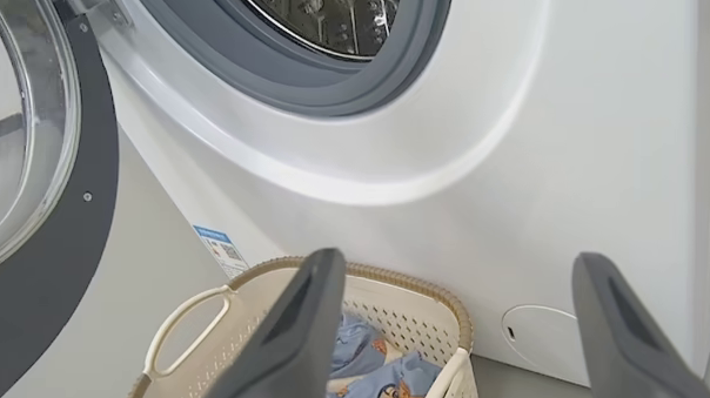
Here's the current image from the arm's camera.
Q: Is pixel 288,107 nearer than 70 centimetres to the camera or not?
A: Yes
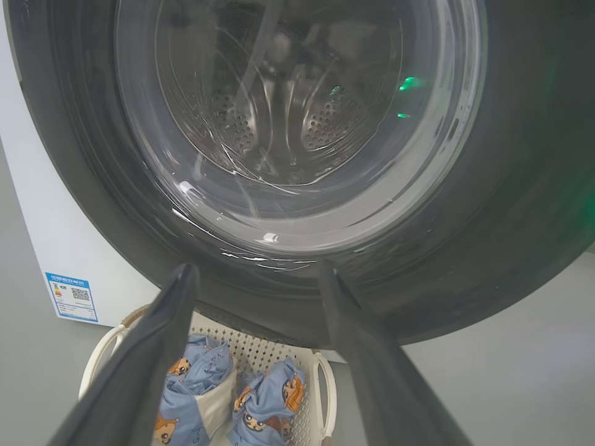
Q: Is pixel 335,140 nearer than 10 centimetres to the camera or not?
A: No
